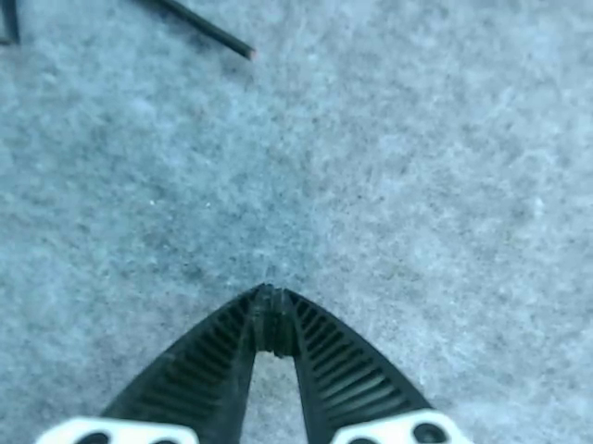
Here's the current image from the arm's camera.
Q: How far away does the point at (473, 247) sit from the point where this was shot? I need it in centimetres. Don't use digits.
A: Thirteen centimetres
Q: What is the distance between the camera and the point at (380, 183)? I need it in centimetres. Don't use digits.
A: Twelve centimetres
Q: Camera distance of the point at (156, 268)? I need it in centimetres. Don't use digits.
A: Twelve centimetres
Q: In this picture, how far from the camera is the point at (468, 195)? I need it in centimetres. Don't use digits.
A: Thirteen centimetres
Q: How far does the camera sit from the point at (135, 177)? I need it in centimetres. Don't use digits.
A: Twelve centimetres
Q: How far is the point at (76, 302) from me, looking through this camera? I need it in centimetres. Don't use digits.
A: Twelve centimetres
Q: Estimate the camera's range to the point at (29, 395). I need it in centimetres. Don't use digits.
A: Thirteen centimetres
